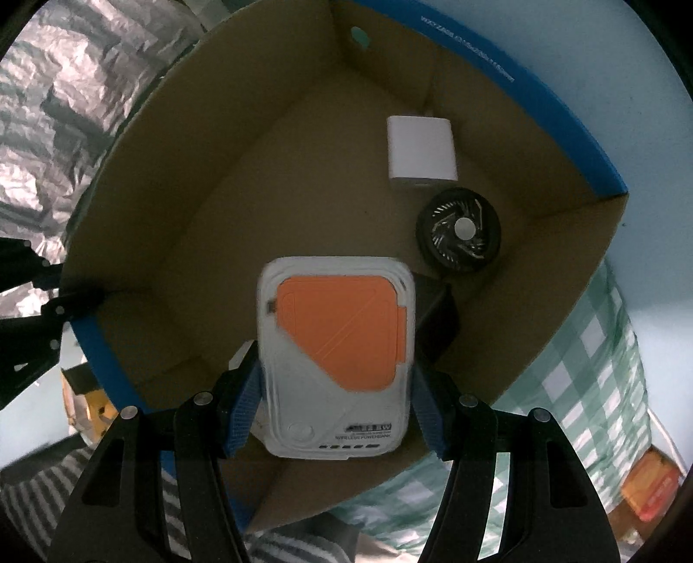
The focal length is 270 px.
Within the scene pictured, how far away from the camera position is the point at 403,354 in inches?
3.84

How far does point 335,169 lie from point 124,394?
0.223 m

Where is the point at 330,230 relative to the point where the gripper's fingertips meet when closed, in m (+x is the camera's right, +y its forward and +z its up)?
(-0.006, 0.062, 0.073)

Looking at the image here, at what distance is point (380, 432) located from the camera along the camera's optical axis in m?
0.097

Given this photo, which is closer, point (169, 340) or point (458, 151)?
point (458, 151)

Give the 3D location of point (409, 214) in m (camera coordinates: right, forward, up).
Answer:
(0.051, 0.181, 0.048)

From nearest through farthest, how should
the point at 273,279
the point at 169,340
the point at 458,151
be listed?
the point at 273,279
the point at 458,151
the point at 169,340

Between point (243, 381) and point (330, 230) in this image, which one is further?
point (330, 230)

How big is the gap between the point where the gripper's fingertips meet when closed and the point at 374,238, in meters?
0.091

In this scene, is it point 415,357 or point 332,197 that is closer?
point 415,357

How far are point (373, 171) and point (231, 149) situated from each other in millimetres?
110

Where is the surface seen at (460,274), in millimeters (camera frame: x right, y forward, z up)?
(81, 163, 5)

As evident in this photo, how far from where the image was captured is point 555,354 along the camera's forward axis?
167 millimetres

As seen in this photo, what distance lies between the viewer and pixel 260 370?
100mm

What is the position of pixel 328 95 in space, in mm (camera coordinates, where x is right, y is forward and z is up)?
(-7, 187, 156)

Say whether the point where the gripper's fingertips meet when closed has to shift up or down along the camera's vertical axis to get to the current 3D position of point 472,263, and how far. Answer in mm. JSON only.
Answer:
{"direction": "up", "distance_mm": 47}

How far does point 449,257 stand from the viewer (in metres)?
0.143

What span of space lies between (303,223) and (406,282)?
117 mm

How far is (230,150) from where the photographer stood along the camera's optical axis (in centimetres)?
17.7

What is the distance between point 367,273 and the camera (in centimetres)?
9.8

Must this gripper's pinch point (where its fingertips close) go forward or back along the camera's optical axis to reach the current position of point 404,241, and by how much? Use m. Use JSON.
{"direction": "forward", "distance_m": 0.053}

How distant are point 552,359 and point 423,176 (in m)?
0.186

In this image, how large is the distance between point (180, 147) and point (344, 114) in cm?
12.7

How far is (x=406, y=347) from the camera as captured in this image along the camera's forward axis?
98 mm

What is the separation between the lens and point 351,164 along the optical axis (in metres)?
0.187

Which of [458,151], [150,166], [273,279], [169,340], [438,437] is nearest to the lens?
[438,437]

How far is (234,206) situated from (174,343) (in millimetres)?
134
